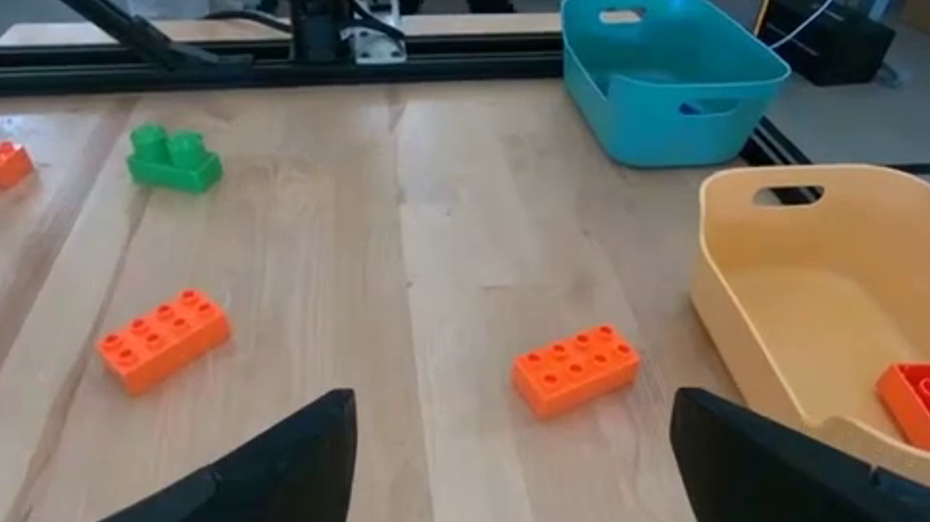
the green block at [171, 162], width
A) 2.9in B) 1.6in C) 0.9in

B

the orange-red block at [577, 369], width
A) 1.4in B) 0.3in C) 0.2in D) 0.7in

A

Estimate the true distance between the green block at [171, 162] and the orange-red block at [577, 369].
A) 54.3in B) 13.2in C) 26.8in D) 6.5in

B

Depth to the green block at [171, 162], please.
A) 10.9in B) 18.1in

B

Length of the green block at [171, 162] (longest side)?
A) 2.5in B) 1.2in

A

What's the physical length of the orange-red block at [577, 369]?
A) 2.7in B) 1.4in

A

